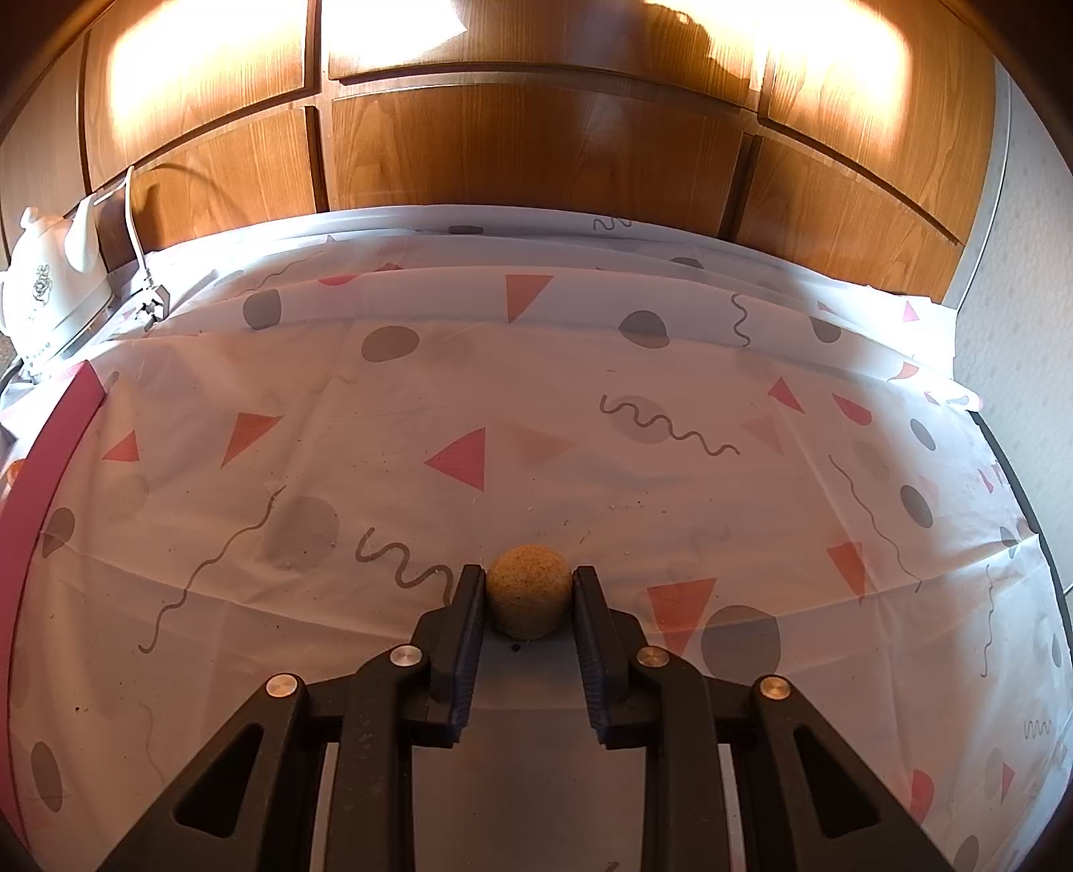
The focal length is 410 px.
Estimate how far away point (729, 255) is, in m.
0.309
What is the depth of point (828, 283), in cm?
30.3
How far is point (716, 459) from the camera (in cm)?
16.8
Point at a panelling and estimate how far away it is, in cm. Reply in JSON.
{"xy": [538, 146], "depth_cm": 27.1}
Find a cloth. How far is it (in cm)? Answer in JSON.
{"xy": [772, 473], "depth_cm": 16.5}
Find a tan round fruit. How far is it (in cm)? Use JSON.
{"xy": [527, 585], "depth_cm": 10.9}
